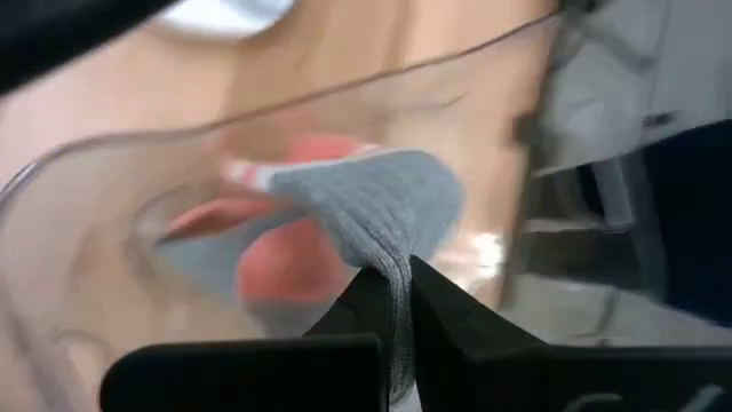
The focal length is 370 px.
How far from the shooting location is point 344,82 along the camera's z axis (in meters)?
0.245

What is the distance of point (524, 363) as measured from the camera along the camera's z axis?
0.041 metres

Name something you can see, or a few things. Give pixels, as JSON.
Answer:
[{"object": "grey-and-coral sock", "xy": [342, 212]}]

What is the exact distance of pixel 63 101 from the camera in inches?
7.09

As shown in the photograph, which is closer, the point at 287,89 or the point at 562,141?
the point at 287,89

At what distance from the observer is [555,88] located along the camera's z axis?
33.4 cm

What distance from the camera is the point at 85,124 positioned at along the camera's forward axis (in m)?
0.184

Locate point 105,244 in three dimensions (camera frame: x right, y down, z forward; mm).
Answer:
(-134, 18, 187)

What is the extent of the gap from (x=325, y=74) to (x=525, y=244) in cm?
21.3

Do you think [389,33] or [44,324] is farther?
[389,33]

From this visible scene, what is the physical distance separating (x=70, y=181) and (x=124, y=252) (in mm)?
43

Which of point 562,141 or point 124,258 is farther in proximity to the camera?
point 562,141

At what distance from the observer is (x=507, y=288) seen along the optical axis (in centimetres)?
30.5

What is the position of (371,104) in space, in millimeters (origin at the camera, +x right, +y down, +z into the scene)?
(2, -72, 253)

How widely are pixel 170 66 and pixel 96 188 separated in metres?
0.075

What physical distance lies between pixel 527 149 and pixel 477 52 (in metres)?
0.091

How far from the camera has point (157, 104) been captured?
19.8cm

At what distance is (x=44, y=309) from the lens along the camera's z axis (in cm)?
17.7
